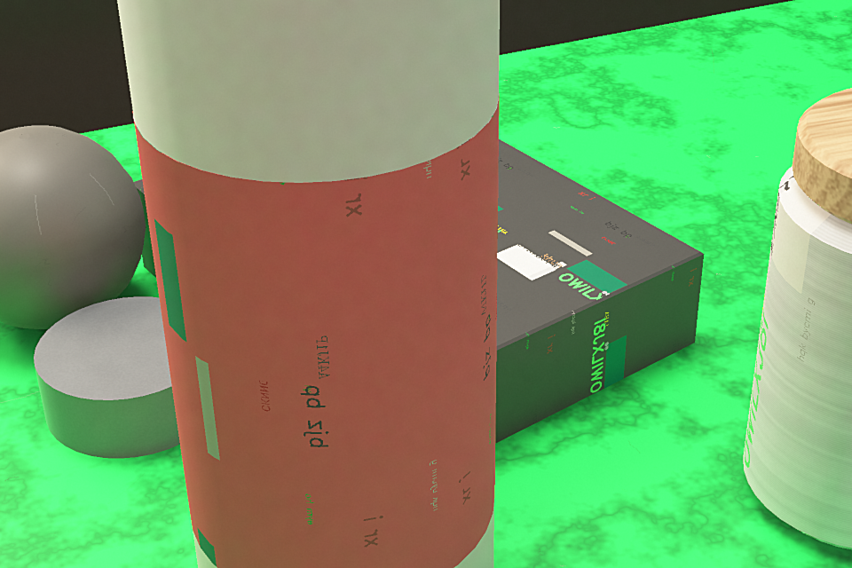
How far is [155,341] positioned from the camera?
447 millimetres

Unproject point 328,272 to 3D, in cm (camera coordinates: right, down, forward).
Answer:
(-1.9, -0.2, 27.8)

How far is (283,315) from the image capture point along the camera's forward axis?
28.4cm

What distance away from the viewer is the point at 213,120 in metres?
0.264

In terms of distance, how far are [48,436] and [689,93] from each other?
1.102 feet

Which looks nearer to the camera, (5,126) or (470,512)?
(470,512)

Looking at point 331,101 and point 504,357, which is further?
point 504,357

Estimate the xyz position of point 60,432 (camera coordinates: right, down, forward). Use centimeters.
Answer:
(-11.2, 4.6, 43.8)

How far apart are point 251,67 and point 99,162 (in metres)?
0.227

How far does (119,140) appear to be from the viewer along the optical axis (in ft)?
2.013

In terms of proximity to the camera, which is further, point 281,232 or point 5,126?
point 5,126

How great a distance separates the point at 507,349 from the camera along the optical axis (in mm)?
420

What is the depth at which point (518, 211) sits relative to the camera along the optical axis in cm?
48.3

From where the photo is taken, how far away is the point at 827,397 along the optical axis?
36.7 centimetres

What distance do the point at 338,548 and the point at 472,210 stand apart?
0.273 feet

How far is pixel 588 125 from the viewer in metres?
0.618

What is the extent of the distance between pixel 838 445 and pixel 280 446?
155 millimetres
